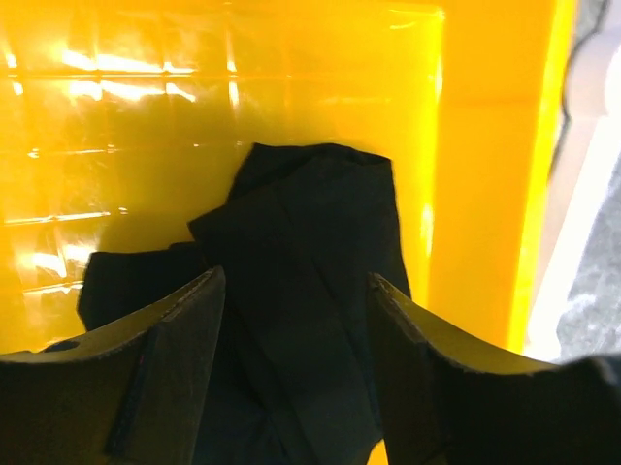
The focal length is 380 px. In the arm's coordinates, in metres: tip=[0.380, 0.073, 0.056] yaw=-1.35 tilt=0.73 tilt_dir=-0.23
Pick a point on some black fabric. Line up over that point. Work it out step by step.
Black fabric: pixel (307, 222)
Going straight down, the gripper lands at: (279, 264)
Offset right in the picture ≈ 0.013 m
Offset up in the picture ≈ 0.018 m
Picture right, in the arm's axes = (cos(yaw), sin(yaw)) = (cos(-1.35), sin(-1.35)) = (0.219, -0.976)
Picture up, in the arm's axes = (-sin(yaw), cos(yaw)) = (0.976, 0.219)
Move = offset right × picture right + offset up × picture up = 0.013 × (0.219, -0.976) + 0.018 × (0.976, 0.219) = (0.020, -0.009) m
Goal = tip + move = (0.380, 0.073) + (0.020, -0.009) = (0.400, 0.064) m
Distance to move = √(0.020² + (-0.009)²) = 0.022 m
Lined up before the move (within 0.02 m)? 0.022 ≥ 0.02, so no
